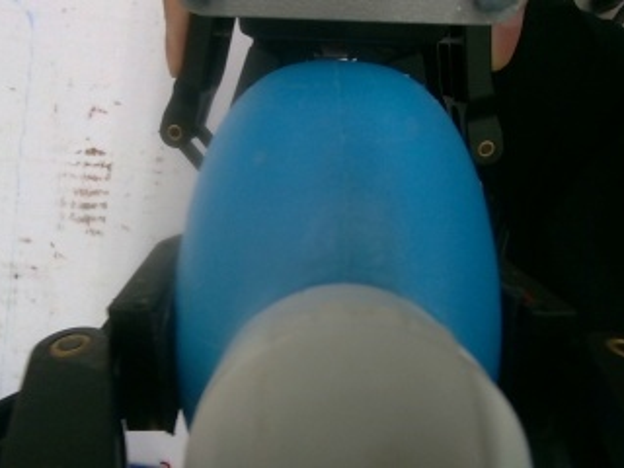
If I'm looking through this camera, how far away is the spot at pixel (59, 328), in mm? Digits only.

340

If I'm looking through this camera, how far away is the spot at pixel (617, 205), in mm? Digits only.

359

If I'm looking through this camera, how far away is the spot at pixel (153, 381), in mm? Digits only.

71

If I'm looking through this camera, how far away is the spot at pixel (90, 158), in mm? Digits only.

334

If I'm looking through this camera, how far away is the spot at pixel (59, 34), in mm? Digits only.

326

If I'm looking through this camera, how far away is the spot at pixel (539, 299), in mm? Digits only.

79

